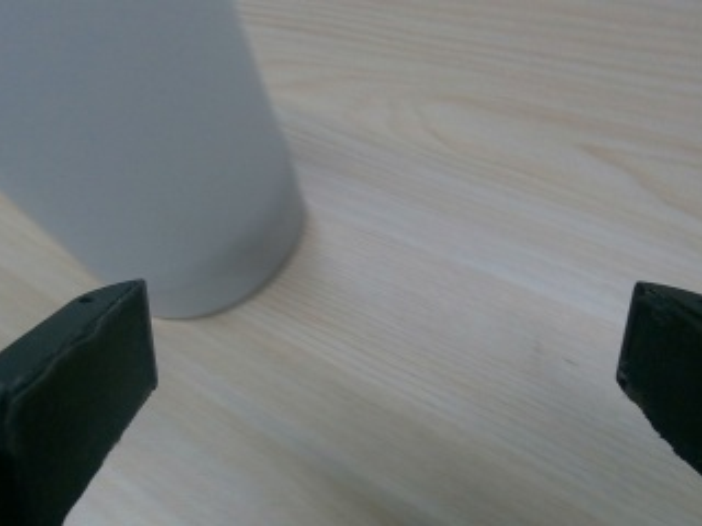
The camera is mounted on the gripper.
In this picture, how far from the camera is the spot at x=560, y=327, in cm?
Maybe 15.1 cm.
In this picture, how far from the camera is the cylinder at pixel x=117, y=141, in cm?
Maybe 11.0 cm.
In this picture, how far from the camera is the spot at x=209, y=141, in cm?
Maybe 12.7 cm.
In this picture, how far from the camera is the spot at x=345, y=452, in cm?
Maybe 13.9 cm.
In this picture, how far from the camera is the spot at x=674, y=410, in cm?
Maybe 7.4 cm.
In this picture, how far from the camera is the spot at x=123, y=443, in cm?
Maybe 15.0 cm.
